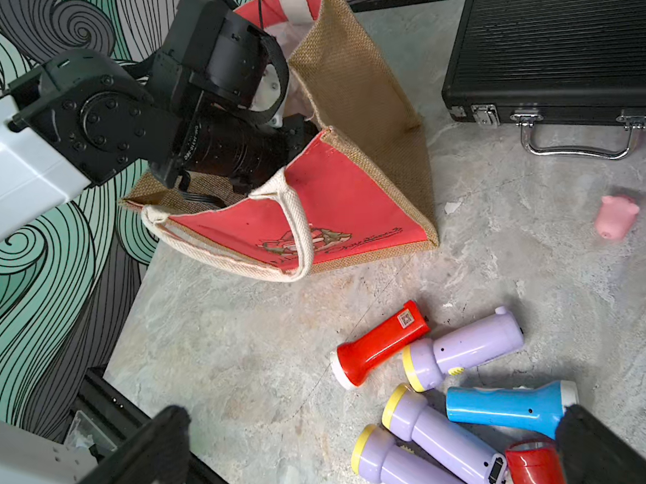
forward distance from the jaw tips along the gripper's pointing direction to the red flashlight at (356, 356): 248 mm
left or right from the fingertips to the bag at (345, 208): left
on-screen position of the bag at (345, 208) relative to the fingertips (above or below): above
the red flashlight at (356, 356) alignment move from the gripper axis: left: 11 mm, then down: 233 mm
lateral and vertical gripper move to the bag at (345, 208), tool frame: left: 21 mm, then down: 68 mm
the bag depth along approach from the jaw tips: 267 mm
